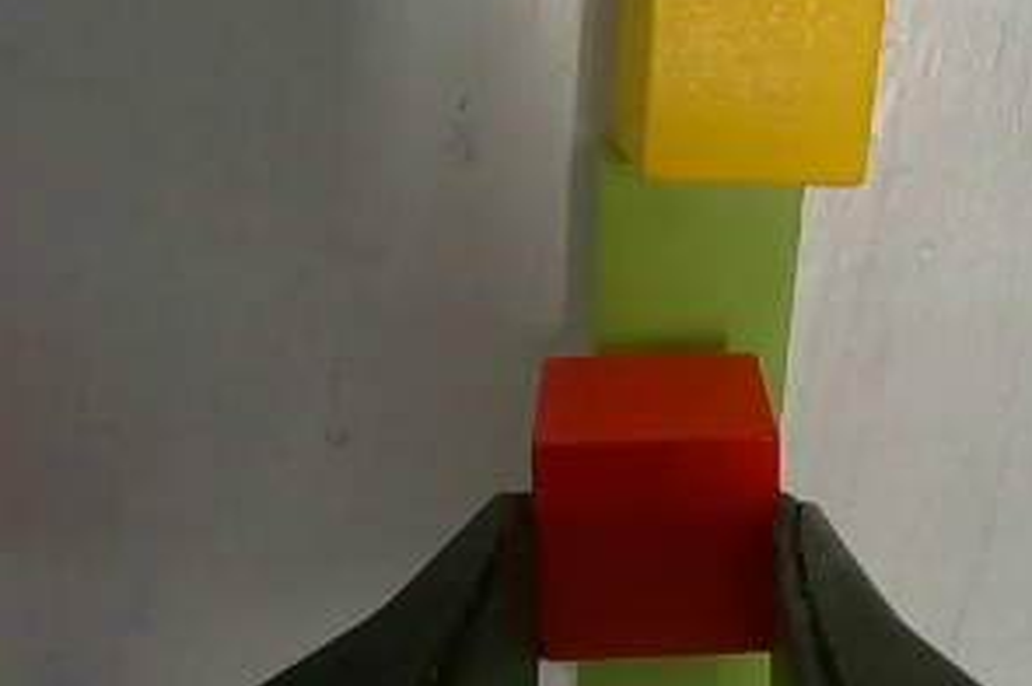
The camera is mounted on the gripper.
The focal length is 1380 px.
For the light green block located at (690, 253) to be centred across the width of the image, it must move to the left.
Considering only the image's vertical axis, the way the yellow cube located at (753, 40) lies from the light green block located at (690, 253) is up.
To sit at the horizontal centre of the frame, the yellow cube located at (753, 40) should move left.
